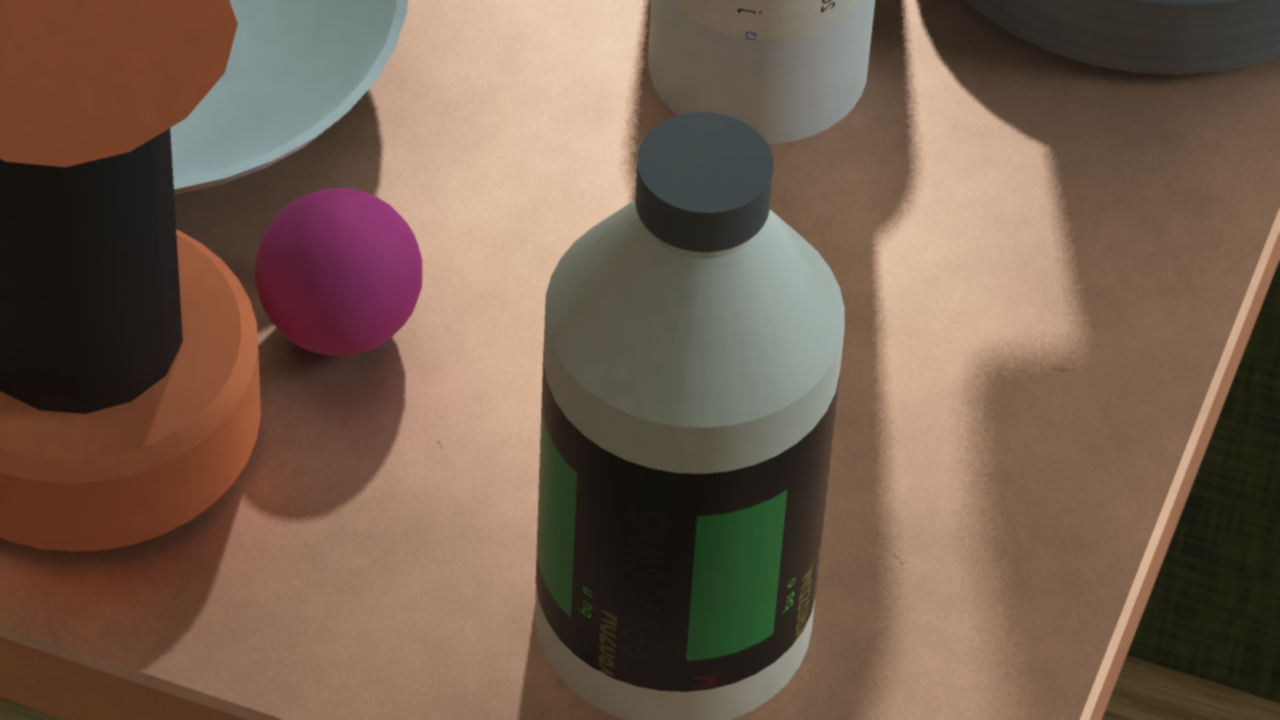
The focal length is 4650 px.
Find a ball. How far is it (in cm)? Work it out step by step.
Position in the image: (338, 271)
Opposite edges: (255, 272), (422, 272)
Span in pixels = 422 − 255 = 167 px
True span ≈ 4.2 cm
Distance from the camera = focal length × true span ÷ span in pixels = 4650 × 4.2 ÷ 167 = 116.9 cm
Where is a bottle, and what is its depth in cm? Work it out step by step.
Position in the image: (686, 436)
Opposite edges: (541, 410), (834, 422)
Span in pixels = √((834 − 541)² + (422 − 410)²) = 293 px
True span ≈ 6.7 cm
Distance from the camera = focal length × true span ÷ span in pixels = 4650 × 6.7 ÷ 293 = 106.3 cm
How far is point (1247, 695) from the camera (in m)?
2.257
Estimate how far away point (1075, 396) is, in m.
1.196
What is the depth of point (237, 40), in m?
1.261
